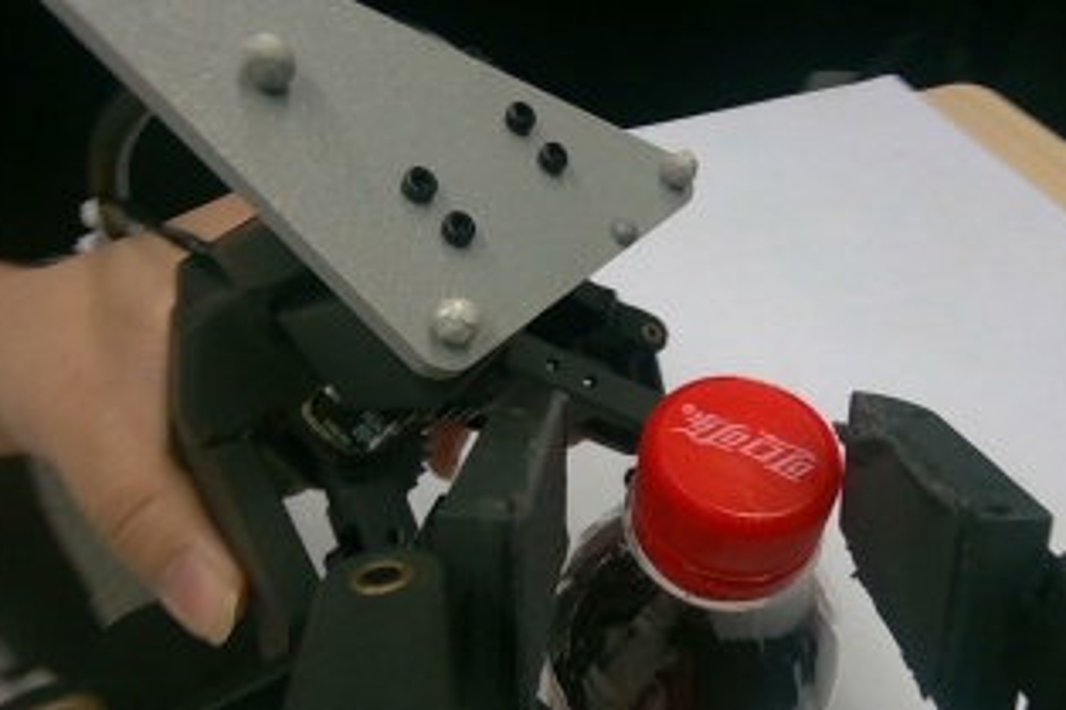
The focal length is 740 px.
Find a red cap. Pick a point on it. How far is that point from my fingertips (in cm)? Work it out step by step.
Where the fingertips would meet: at (698, 450), depth ≈ 11.2 cm
Red cap: at (734, 487), depth ≈ 10.9 cm
Ahead = object depth - fingertip depth = 10.9 - 11.2 = -0.3 cm
Right of the fingertips ≈ 0.5 cm
Down from the fingertips ≈ 0.5 cm
Total distance = √(ahead² + right² + down²) = √((-0.3)² + 0.5² + 0.5²) = 0.8 cm
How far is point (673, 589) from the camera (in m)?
0.118
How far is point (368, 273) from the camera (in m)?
0.091
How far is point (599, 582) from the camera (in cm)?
14.3
